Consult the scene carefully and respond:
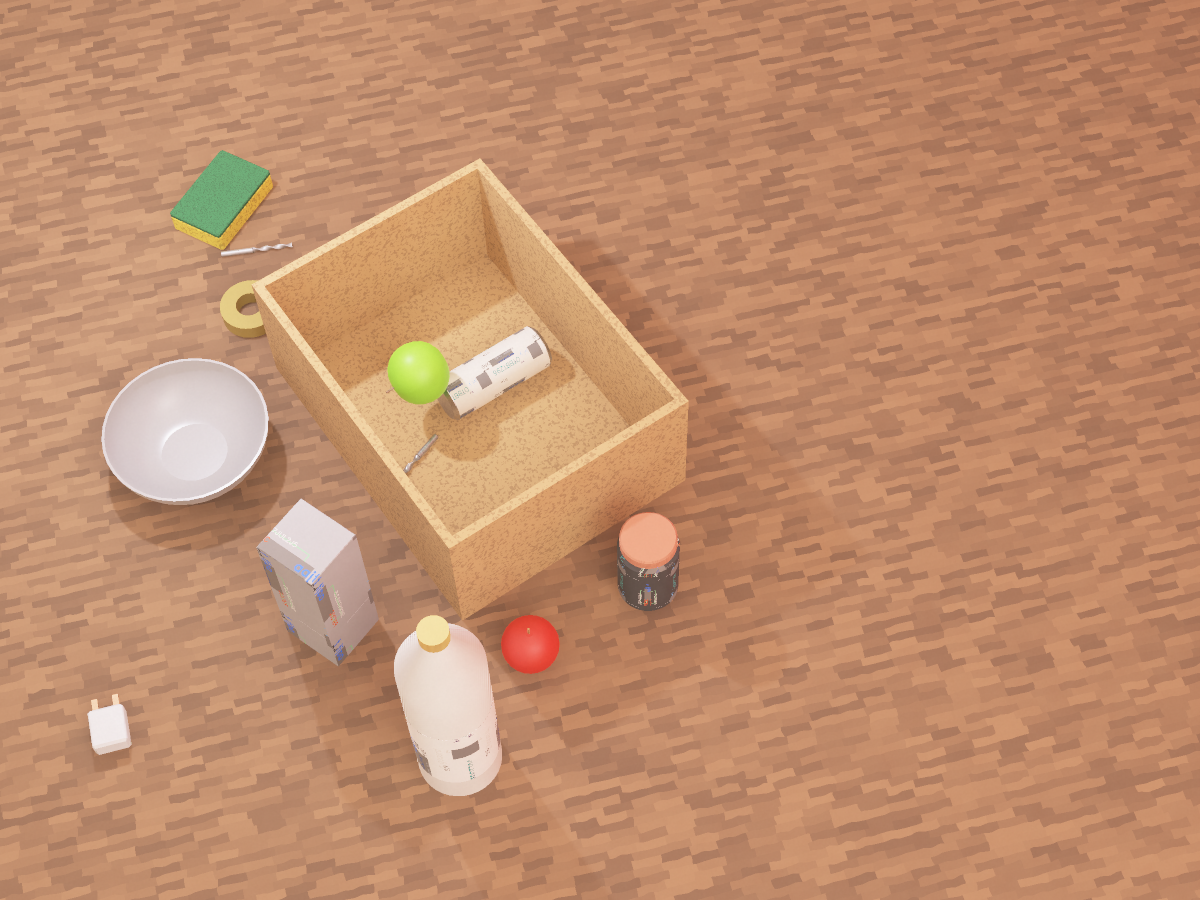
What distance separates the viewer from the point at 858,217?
235.1 centimetres

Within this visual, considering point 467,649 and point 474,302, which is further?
point 474,302

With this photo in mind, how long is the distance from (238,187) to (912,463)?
2.891 feet

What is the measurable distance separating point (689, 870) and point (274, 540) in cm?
53.3

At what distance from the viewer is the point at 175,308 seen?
7.549 feet

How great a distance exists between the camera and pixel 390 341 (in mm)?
2268

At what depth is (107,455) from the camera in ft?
7.004

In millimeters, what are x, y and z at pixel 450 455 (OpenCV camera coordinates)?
(-170, 6, 2189)

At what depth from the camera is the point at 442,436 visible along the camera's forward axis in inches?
86.67

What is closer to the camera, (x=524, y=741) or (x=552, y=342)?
(x=524, y=741)

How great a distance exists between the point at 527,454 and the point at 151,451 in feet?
1.408

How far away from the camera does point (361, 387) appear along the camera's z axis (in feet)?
7.338

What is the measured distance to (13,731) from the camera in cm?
203.2

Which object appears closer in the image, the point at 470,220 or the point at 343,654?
the point at 343,654

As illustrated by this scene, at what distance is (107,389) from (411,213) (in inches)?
16.46

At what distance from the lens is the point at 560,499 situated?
201.2cm

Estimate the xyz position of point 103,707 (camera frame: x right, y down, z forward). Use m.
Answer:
(-0.527, 0.274, 2.044)
